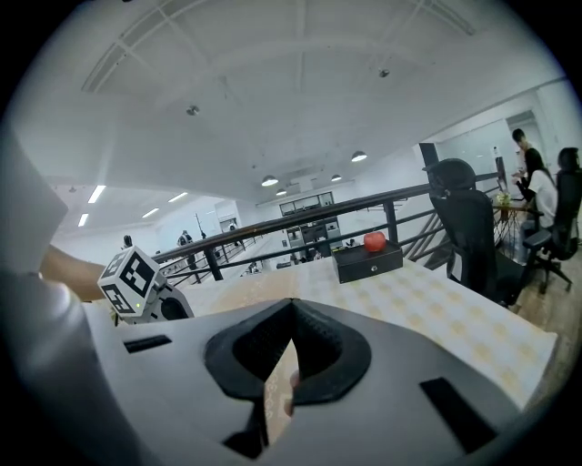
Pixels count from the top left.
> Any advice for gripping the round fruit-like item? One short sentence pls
Close the jaws gently around its sides so it doesn't get bruised or roll away.
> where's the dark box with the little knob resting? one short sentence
It's on the table with the checkered cloth.
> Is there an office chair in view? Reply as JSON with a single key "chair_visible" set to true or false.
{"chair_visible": true}
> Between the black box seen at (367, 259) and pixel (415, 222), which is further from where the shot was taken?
Pixel (415, 222).
